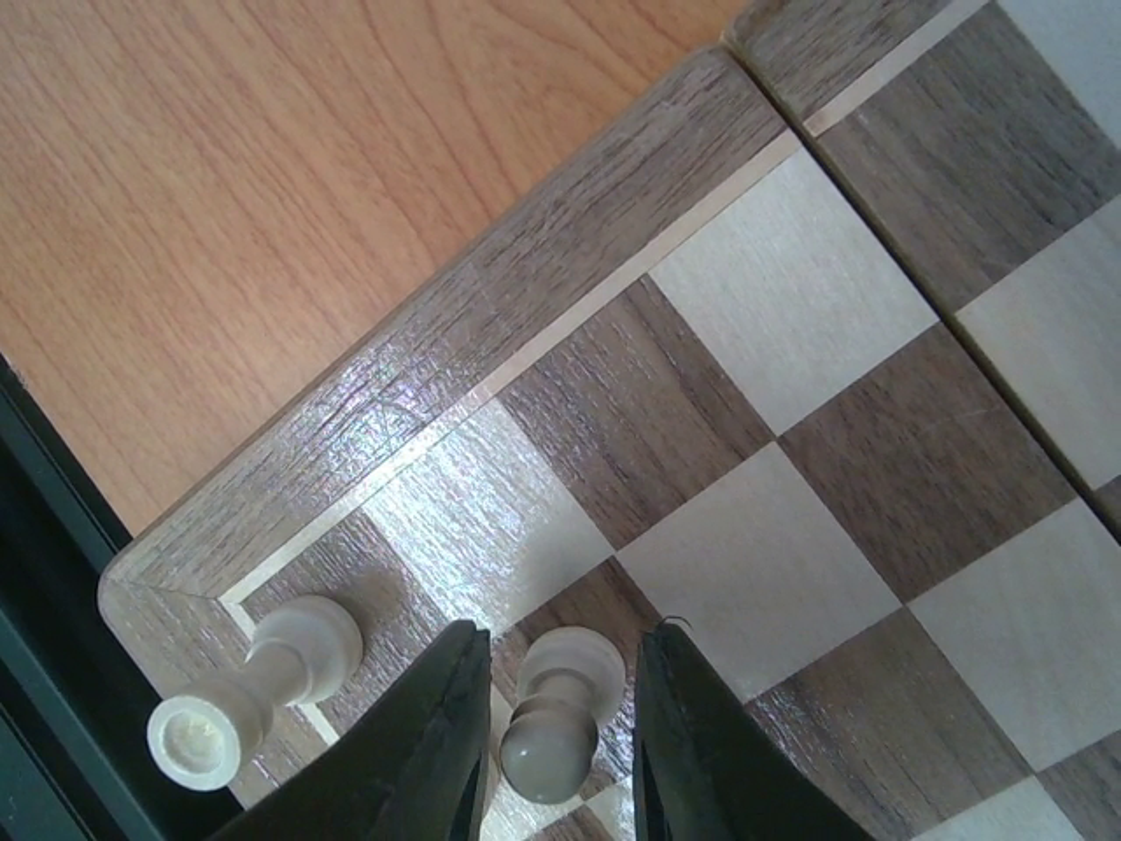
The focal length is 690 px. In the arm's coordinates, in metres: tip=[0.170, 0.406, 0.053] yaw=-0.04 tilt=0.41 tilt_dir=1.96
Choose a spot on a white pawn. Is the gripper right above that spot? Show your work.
White pawn: pixel (212, 726)
Where the gripper would land: (568, 662)
Offset right in the image ≈ -0.045 m
Offset up in the image ≈ -0.007 m
Image right, in the arm's axes = (cos(yaw), sin(yaw)) = (cos(-0.04), sin(-0.04)) = (0.999, -0.040)
Image up, in the arm's axes = (-sin(yaw), cos(yaw)) = (0.040, 0.999)
Move = offset right × image right + offset up × image up = -0.045 × (0.999, -0.040) + (-0.007) × (0.040, 0.999) = (-0.045, -0.005) m
Target = tip + move = (0.170, 0.406) + (-0.045, -0.005) = (0.125, 0.401) m
Distance to move = √((-0.045)² + (-0.005)²) = 0.045 m
Lined up (within 0.02 m)? 0.045 ≥ 0.02, so no
